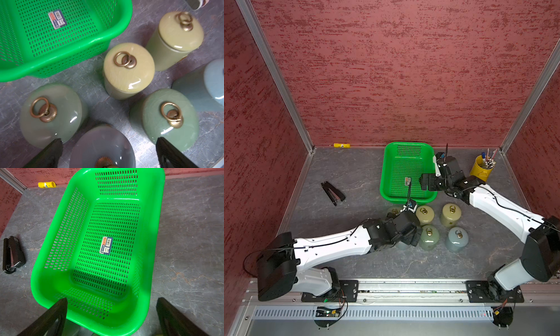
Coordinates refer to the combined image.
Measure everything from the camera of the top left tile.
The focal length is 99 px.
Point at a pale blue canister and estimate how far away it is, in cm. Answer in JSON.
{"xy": [219, 86], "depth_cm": 14.6}
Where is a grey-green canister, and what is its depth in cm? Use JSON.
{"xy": [52, 115], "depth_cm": 11.8}
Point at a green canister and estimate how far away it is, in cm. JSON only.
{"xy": [165, 119], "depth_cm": 12.6}
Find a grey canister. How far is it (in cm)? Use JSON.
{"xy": [102, 148], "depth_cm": 10.2}
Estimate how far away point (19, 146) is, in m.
0.193
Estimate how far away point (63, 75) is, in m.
0.232
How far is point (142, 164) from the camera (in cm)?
19.6
